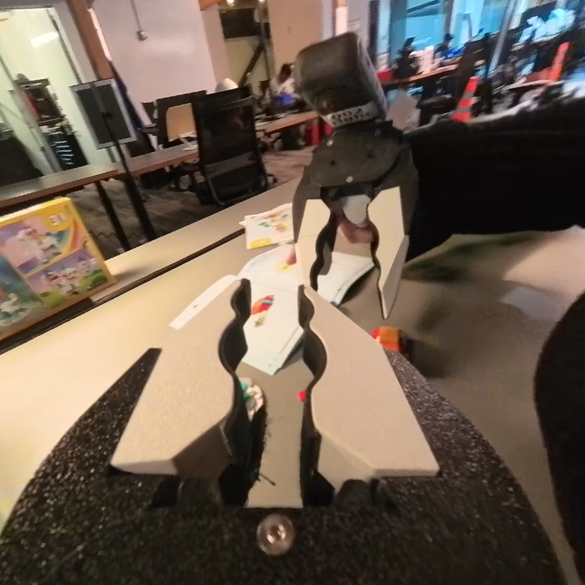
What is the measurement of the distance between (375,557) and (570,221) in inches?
16.24

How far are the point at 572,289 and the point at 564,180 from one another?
0.114 metres

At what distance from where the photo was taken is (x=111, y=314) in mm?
430

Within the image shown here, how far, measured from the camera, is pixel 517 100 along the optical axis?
7.991 ft

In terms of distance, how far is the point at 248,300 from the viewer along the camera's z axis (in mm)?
132

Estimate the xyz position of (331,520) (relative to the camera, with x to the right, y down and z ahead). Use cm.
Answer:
(0.6, 3.8, 4.9)

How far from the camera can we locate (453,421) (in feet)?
0.239

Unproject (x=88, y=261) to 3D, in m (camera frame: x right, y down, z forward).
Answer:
(-0.322, -0.046, 0.471)

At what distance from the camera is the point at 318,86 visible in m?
0.212

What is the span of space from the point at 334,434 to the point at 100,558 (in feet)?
0.154

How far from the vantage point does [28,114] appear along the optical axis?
4.634m

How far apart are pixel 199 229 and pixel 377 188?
0.496m

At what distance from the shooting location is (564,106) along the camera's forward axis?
1.060 feet

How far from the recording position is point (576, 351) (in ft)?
0.591

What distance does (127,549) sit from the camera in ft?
0.140

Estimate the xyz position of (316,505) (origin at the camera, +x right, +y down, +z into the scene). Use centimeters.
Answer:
(1.5, 14.0, 19.3)

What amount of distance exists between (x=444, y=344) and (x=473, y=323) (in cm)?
4.5
